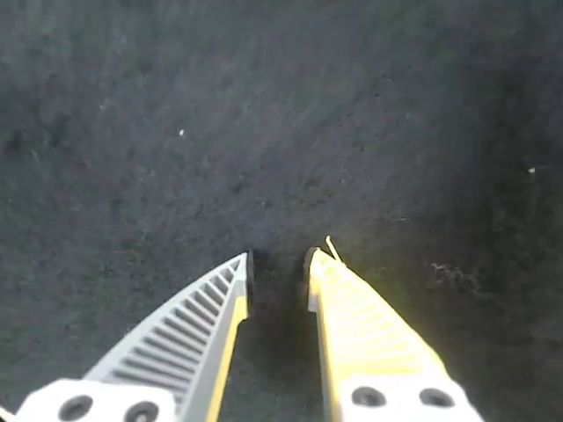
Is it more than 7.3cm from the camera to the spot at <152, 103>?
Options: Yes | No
Yes
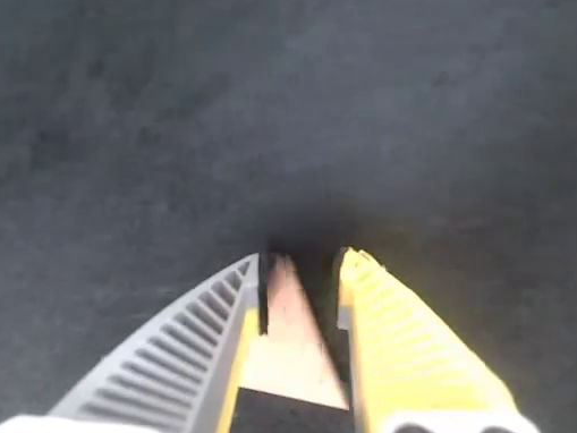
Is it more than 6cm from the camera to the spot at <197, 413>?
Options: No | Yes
Yes
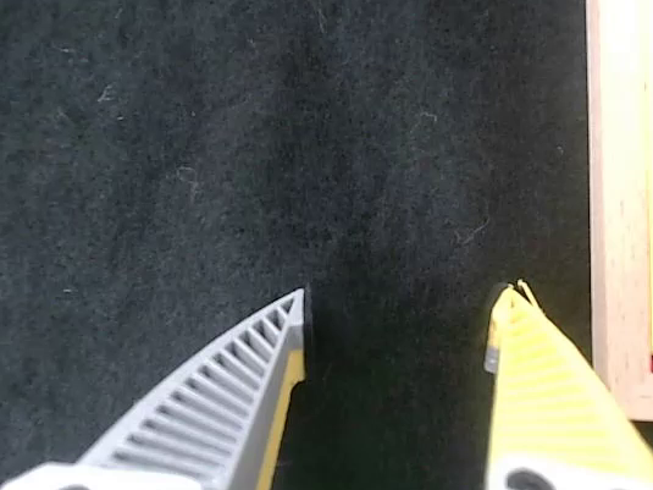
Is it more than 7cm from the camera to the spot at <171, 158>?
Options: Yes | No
Yes
